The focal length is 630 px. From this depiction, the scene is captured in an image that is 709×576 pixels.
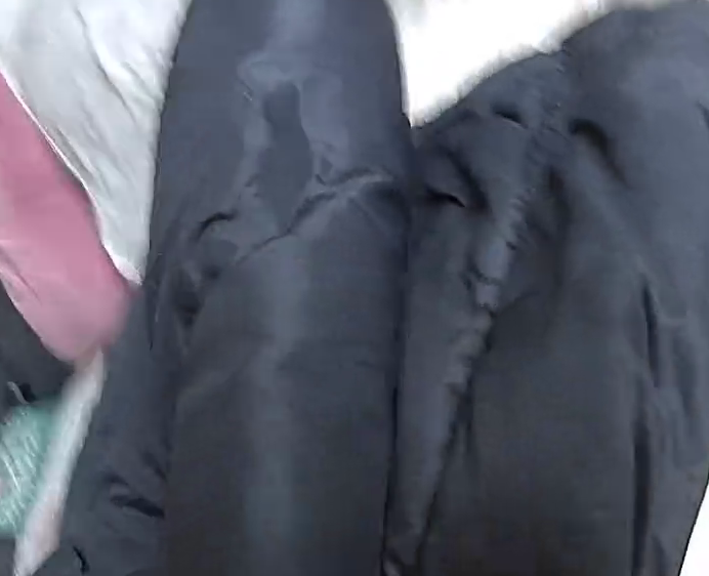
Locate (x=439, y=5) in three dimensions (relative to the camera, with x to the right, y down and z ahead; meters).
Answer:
(0.060, -0.198, 0.409)

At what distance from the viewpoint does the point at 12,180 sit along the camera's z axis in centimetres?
99.9

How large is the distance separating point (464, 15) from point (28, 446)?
1.41 meters

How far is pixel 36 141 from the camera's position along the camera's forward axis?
37.88 inches

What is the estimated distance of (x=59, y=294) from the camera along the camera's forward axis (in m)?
1.07

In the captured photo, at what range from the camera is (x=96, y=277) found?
1033mm

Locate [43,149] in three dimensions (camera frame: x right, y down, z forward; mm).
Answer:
(-523, -246, 966)

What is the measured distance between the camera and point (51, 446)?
4.319 feet

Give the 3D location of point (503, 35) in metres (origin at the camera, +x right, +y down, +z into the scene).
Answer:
(0.088, -0.149, 0.344)

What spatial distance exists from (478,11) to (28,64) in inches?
32.29

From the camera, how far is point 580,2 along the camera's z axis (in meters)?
0.30

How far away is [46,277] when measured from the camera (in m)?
1.05

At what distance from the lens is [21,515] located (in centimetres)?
127.6

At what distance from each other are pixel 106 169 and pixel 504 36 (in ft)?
2.12

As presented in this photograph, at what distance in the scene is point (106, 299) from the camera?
1.05 m
